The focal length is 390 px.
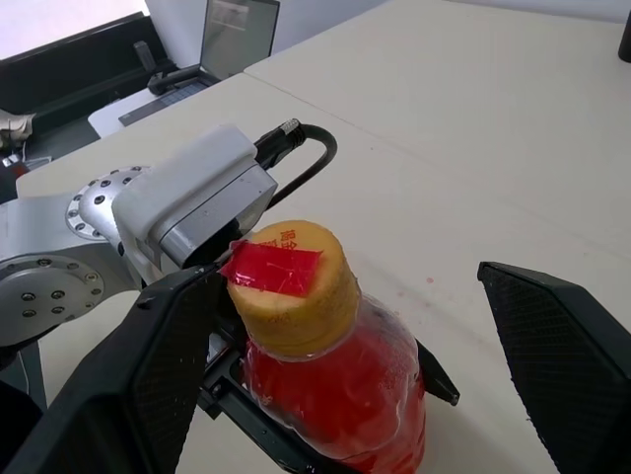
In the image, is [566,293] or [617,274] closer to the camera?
[566,293]

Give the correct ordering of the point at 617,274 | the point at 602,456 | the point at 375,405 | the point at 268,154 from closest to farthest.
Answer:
1. the point at 602,456
2. the point at 375,405
3. the point at 268,154
4. the point at 617,274

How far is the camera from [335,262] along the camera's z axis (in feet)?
0.31

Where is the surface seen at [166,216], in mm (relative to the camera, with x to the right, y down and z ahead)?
(-42, -7, 115)

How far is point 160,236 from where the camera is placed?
0.378ft

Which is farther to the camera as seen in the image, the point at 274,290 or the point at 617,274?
the point at 617,274

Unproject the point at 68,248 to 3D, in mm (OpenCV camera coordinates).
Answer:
(-119, 3, 191)

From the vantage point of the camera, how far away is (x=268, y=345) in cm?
9.9

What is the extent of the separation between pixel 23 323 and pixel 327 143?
18.5 centimetres

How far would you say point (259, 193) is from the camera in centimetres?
12.5

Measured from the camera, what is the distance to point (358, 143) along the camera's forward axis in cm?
44.4

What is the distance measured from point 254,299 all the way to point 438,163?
1.131 ft

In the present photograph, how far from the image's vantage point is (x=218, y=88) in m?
0.65

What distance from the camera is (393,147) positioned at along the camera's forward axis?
16.68 inches

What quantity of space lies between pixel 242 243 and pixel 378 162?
0.33 metres

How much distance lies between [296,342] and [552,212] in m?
0.31

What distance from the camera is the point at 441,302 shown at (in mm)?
280

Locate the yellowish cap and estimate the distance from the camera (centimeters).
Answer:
[301, 321], 9.0 centimeters
